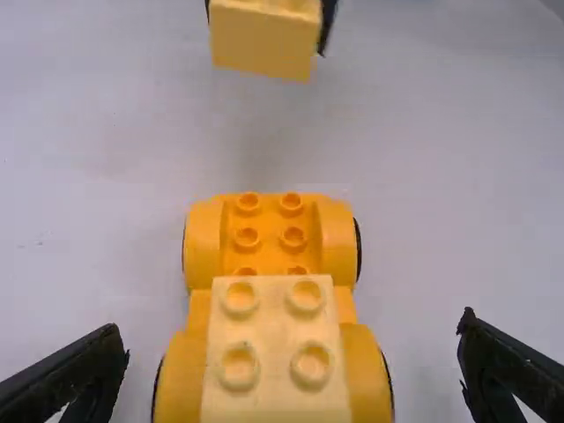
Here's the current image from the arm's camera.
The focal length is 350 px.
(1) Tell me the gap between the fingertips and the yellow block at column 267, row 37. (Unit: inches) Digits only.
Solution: 3.5
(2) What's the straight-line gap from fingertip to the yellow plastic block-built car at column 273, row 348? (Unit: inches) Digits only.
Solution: 0.6
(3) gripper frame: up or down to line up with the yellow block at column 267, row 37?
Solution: up
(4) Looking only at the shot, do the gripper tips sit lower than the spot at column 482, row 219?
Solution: yes
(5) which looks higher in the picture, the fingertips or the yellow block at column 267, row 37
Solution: the yellow block at column 267, row 37
